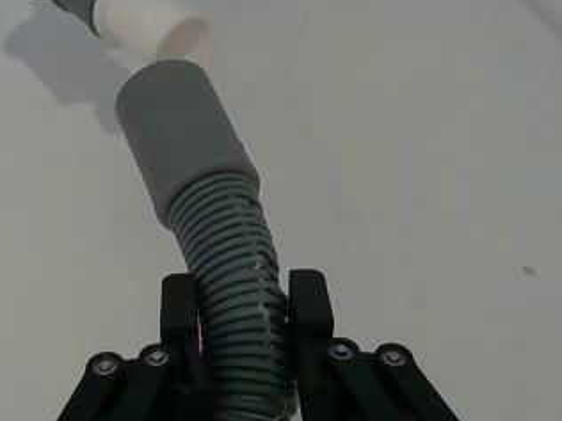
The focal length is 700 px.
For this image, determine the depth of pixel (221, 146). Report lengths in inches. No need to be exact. 7in.
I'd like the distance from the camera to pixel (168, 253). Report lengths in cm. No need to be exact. 28cm.
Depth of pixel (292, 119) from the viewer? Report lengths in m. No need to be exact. 0.35m.
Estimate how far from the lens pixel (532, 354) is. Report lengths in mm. 281mm.
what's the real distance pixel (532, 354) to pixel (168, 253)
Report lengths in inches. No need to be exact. 6in.
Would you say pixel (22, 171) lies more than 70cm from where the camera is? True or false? False.
